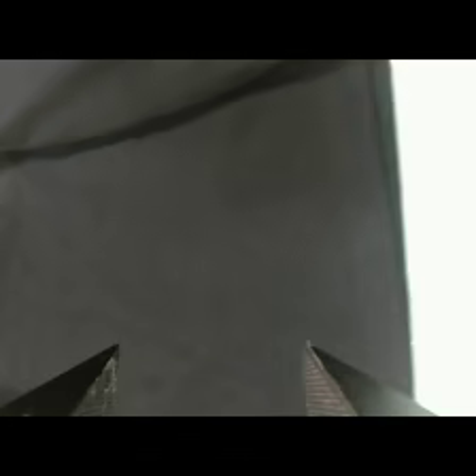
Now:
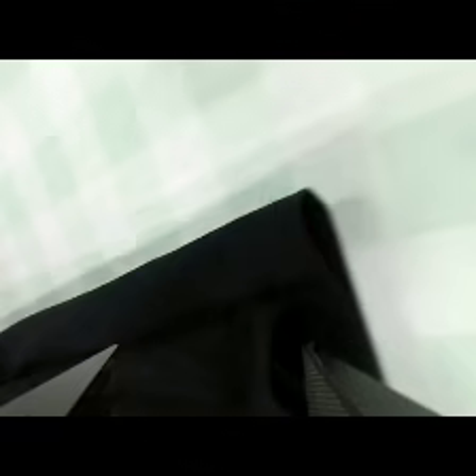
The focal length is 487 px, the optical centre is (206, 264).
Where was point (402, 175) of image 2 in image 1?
out of view
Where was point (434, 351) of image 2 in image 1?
out of view
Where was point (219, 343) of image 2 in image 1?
out of view
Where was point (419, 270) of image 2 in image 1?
out of view
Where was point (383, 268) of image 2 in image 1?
out of view
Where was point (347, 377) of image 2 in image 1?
on the gripper
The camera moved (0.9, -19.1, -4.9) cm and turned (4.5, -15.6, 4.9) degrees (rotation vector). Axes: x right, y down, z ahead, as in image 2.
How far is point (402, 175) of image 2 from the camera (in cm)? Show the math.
Match in image 1: out of view, so can't triangulate
Depth: about 18.6 cm
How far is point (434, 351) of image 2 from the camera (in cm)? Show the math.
Match in image 1: out of view, so can't triangulate
Depth: about 20.3 cm
